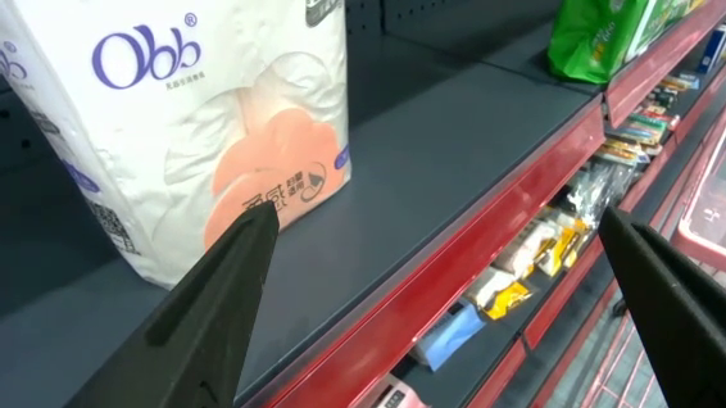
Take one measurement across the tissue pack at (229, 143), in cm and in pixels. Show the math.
Real span ≈ 15.7 cm
Edge pixels: (50, 143), (346, 143)
Span in pixels = 346 - 50 = 296 px
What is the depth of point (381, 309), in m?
0.260
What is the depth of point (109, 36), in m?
0.155
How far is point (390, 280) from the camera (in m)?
0.265
